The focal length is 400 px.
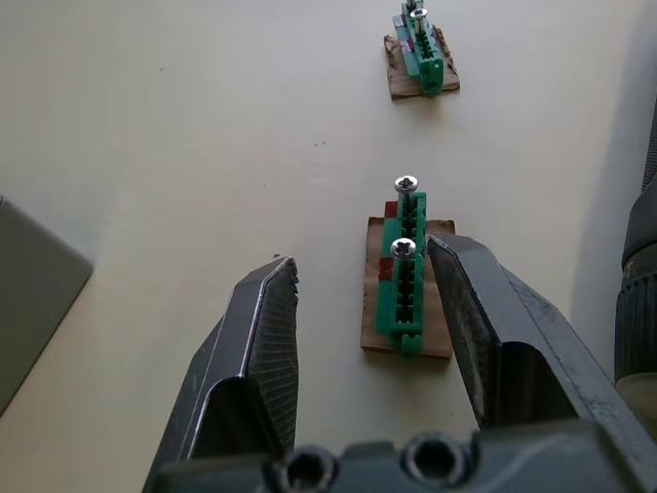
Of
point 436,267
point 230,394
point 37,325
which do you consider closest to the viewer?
point 230,394

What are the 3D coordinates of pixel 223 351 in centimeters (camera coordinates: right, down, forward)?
(-1.7, 1.8, 6.6)

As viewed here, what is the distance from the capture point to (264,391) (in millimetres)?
66

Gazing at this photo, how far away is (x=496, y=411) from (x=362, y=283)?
59mm

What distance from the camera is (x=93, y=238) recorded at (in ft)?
0.47

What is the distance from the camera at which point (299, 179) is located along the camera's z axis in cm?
14.0

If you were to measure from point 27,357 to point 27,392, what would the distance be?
0.01 meters

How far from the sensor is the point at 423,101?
0.15 meters

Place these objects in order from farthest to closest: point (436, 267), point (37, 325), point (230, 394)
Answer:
point (37, 325), point (436, 267), point (230, 394)

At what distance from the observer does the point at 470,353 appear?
71 mm

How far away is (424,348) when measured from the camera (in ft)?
0.35

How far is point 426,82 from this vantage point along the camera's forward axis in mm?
148

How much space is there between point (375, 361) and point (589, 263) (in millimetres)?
65

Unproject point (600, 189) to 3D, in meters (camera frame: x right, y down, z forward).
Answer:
(0.082, -0.017, 0.120)

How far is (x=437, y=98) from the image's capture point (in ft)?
0.49

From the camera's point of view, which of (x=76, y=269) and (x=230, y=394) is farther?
(x=76, y=269)

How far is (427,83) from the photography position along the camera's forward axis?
14.8cm

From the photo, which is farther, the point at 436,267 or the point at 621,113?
the point at 621,113

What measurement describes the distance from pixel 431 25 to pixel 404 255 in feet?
0.41

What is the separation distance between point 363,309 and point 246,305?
0.155ft

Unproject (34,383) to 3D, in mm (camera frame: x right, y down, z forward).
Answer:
(-90, 42, 121)

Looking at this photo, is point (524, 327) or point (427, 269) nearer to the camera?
point (524, 327)
